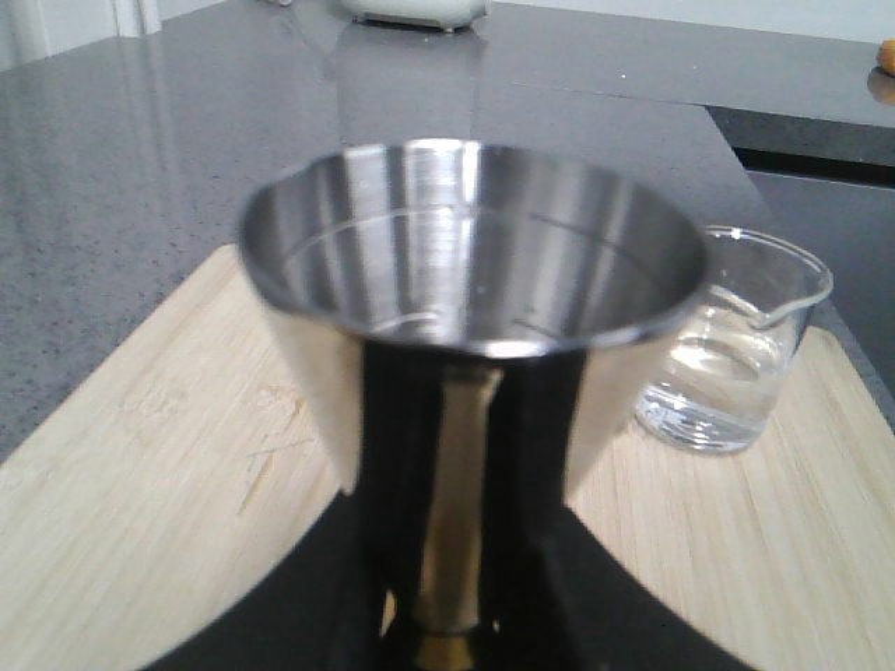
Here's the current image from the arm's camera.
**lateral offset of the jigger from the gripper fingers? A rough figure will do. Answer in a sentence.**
I'd say 4 millimeters to the right.

